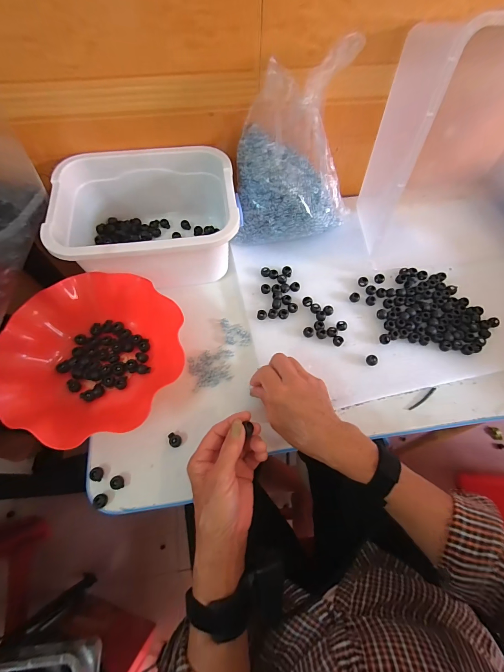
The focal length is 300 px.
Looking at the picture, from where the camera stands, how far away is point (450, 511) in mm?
297

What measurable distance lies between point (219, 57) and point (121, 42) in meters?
0.115

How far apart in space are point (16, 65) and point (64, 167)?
10.8 cm

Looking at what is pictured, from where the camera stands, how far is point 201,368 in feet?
1.423

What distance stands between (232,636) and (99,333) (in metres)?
0.391

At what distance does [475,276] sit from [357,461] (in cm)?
39.7

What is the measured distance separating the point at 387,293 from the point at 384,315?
0.139ft

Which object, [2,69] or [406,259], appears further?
[406,259]

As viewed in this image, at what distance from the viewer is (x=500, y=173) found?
53.9cm

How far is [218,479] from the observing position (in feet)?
0.992

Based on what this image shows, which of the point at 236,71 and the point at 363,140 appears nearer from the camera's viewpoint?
the point at 236,71

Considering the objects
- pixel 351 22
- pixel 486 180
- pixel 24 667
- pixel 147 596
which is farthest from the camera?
pixel 147 596

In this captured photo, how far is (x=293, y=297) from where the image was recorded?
47.4 centimetres

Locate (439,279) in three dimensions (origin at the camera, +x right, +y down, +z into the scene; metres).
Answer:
(0.307, -0.092, 0.494)

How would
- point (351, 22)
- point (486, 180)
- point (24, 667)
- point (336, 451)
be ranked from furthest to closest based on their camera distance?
point (486, 180) > point (24, 667) > point (351, 22) > point (336, 451)

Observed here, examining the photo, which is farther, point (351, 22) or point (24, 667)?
point (24, 667)

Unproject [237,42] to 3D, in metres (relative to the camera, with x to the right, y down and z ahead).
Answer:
(-0.017, -0.356, 0.366)

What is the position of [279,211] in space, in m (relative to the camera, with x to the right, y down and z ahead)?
(0.042, -0.191, 0.464)

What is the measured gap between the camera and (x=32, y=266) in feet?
1.703

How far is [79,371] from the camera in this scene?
1.368 feet

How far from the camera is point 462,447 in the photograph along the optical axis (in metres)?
1.113

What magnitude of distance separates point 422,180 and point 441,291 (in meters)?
0.210

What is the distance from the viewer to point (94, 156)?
17.06 inches
